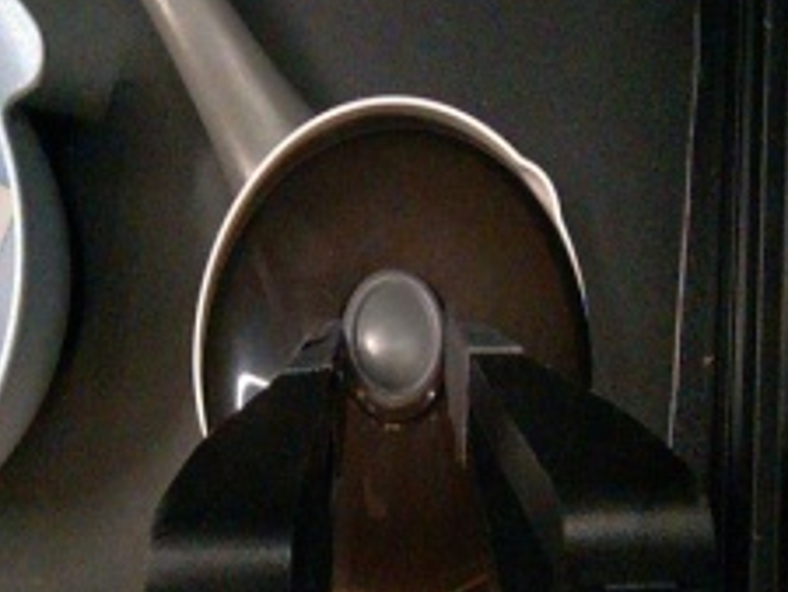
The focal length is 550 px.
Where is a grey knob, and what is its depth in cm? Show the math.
Position in the image: (394, 338)
Edges: (344, 341), (443, 341)
Apparent size = 443 - 344 = 99 px
Physical size ≈ 2.3 cm
Depth = focal length * physical size / apparent size = 550 * 2.3 / 99 = 12.8 cm
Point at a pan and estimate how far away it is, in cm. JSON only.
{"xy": [180, 15], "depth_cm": 18.8}
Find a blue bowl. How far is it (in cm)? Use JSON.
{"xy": [40, 243], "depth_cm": 17.9}
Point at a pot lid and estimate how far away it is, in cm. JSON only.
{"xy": [295, 253], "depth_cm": 14.7}
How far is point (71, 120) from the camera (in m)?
0.23
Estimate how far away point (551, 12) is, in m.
0.22
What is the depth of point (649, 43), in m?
0.21
